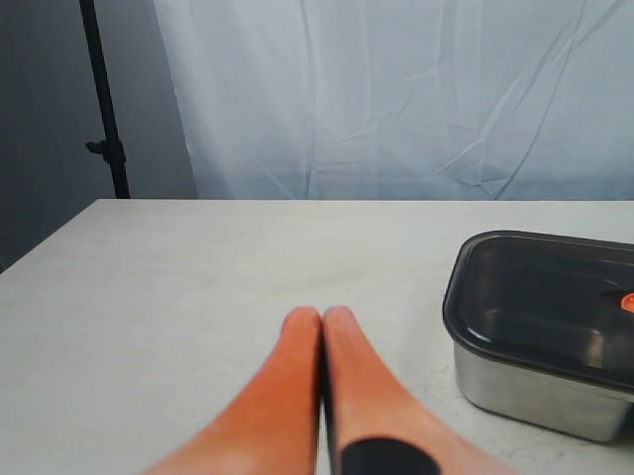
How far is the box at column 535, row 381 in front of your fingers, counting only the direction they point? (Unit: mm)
The box at column 535, row 381 is 162 mm ahead.
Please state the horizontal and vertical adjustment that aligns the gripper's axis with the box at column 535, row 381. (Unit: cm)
Go 14 cm to the right and 14 cm down.
